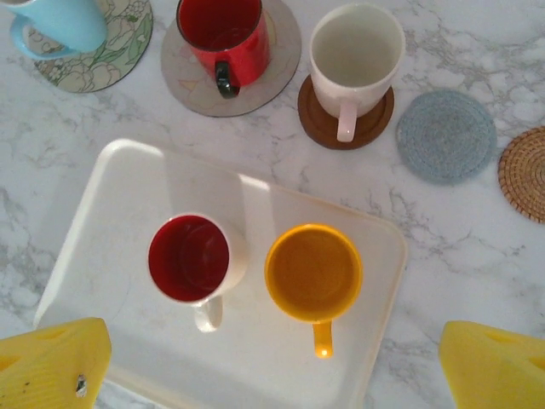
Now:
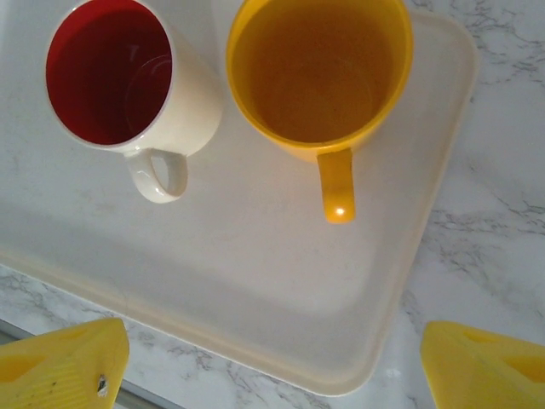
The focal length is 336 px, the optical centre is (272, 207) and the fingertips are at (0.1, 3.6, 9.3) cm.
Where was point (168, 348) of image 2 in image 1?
out of view
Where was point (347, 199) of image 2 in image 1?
[329, 345]
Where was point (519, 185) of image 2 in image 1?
[436, 325]
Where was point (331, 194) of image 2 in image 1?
[319, 343]
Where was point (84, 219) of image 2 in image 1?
[140, 330]
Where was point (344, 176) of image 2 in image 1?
[327, 334]
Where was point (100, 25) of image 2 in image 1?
[177, 225]
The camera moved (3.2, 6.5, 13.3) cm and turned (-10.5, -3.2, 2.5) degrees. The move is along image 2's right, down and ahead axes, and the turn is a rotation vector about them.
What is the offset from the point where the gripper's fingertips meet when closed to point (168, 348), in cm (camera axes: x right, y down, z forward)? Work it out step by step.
In image 1: out of view, so can't triangulate
Estimated depth ~ 27.3 cm
Right of the camera ~ -8.5 cm
Down from the camera ~ 11.6 cm
Offset = (right, down, depth) - fingertips = (-8.5, 11.6, 27.3) - (0.1, 3.6, 9.3) = (-8.6, 8.0, 18.0) cm
Between the fingers? no
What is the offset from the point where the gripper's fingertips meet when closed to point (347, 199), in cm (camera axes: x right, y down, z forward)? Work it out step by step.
In image 1: (329, 345)
Lens distortion: small
Corrected for the turn = (329, 345) rotated by (10.5, 3.2, -2.5) degrees = (349, 276)
Shift in y = 276 - 199 = 77 px
Pixels from centre = 276 - 207 = 69 px
Depth = (focal length * move down - pixels from centre * move ahead) / shift = (336 * 6.5 - 69 * 13.3) / 77 = (2184 - 917.7) / 77 = 1266.3 / 77 = 16.4 cm
Right of the camera = (x - centre x) * depth / focal length = (347 - 272) * 16.4 / 336 = 3.7 cm
Down from the camera = (y - centre y) * depth / focal length = (199 - 207) * 16.4 / 336 = -0.4 cm
Offset = (right, down, depth) - fingertips = (3.7, -0.4, 16.4) - (0.1, 3.6, 9.3) = (3.6, -4.0, 7.1) cm
Between the fingers? no
